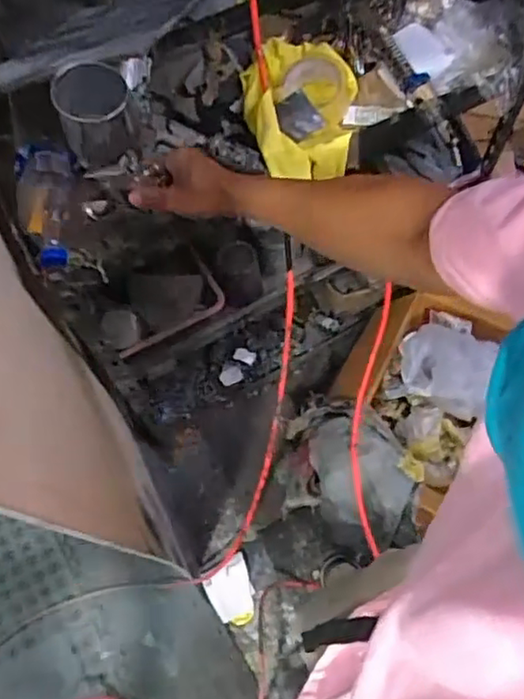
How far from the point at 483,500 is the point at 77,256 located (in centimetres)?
62.3

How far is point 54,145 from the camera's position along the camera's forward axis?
82.6 cm

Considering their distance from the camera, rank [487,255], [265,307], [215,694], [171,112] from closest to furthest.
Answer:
1. [487,255]
2. [171,112]
3. [265,307]
4. [215,694]

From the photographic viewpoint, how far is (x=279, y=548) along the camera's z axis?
4.488ft

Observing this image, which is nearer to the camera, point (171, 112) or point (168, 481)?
point (171, 112)

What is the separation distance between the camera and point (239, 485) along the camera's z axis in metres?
1.436

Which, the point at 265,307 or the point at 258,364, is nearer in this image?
the point at 265,307

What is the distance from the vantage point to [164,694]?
1274mm

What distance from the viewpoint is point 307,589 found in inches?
51.93

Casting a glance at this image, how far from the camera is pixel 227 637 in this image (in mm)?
1298

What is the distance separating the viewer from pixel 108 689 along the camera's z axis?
127.9 centimetres

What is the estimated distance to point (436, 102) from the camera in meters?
0.801

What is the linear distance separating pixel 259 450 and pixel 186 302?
1.804 ft

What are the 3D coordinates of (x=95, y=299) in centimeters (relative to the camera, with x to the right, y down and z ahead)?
(-24.0, -7.2, 91.8)

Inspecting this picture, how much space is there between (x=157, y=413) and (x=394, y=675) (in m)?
1.085

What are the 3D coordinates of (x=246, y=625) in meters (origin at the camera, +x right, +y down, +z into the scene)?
(-0.031, 0.570, 1.308)

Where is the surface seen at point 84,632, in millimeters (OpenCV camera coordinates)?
(-364, 581, 1309)

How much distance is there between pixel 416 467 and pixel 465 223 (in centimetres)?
71.2

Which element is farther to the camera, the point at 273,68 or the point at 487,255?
the point at 273,68

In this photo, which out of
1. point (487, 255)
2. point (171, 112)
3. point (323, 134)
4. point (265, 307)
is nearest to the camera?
point (487, 255)

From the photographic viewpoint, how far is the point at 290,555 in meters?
1.360

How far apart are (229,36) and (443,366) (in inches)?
25.97

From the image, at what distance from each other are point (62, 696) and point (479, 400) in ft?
3.325
